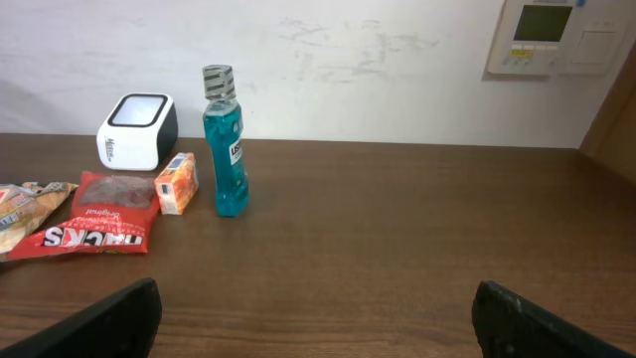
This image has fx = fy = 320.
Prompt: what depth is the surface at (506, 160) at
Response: Roughly 594 millimetres.

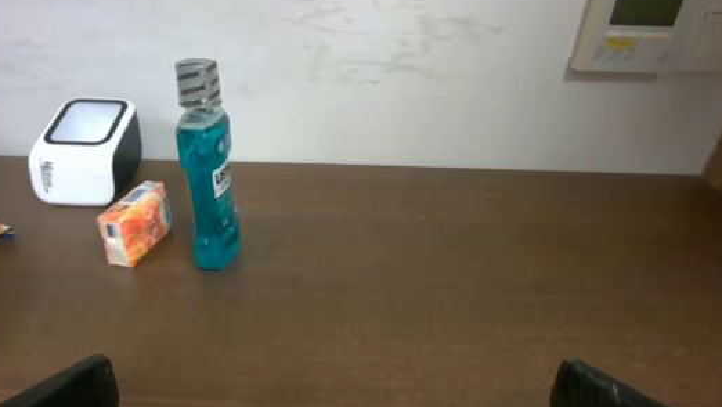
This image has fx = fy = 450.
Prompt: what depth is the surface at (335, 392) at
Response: Roughly 292 millimetres.

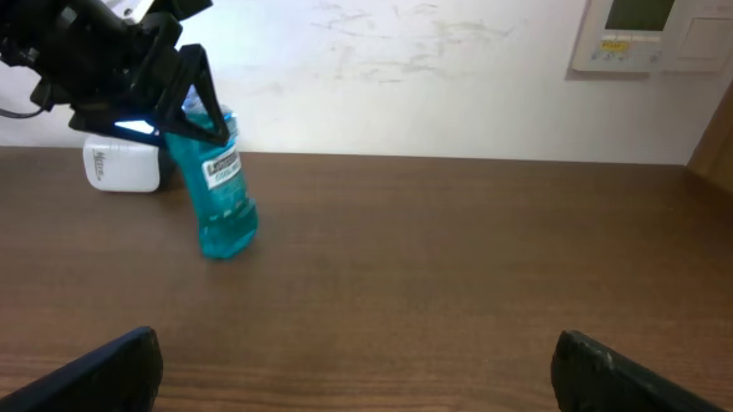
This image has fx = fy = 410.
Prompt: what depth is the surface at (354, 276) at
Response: Roughly 378 millimetres.

